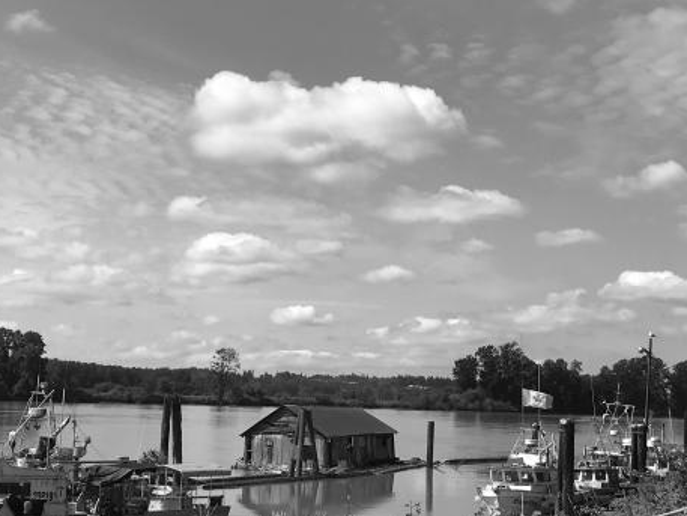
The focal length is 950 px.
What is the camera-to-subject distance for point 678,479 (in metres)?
19.8

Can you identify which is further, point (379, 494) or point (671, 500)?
point (379, 494)

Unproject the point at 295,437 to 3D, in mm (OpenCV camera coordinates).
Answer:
(-3112, 11638, 62154)

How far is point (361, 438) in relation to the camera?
67.3 metres

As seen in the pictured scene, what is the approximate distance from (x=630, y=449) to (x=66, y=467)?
32268mm

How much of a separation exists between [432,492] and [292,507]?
34.5 ft

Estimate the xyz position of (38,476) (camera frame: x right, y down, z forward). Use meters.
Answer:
(-11.05, 7.90, 35.01)

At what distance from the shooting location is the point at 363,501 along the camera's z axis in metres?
51.7

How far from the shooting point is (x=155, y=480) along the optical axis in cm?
4335

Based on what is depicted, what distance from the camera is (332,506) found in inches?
1947

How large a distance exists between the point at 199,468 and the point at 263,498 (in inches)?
340

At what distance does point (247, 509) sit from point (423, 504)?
373 inches

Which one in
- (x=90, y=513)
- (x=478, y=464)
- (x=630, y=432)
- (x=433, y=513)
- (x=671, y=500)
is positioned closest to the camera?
(x=671, y=500)

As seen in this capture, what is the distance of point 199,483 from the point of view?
51753 millimetres

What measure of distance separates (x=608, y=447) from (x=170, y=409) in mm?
34474

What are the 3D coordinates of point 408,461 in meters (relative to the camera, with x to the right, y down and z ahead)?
(4.93, 15.44, 72.41)

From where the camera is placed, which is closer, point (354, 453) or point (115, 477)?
point (115, 477)

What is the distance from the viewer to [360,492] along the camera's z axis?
55.0 meters

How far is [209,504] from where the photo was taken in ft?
135

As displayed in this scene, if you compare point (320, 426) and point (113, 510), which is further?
point (320, 426)

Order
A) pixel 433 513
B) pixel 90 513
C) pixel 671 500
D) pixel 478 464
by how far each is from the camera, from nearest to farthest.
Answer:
pixel 671 500 < pixel 90 513 < pixel 433 513 < pixel 478 464

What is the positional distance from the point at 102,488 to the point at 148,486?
2685 millimetres

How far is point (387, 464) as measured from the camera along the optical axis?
69077mm
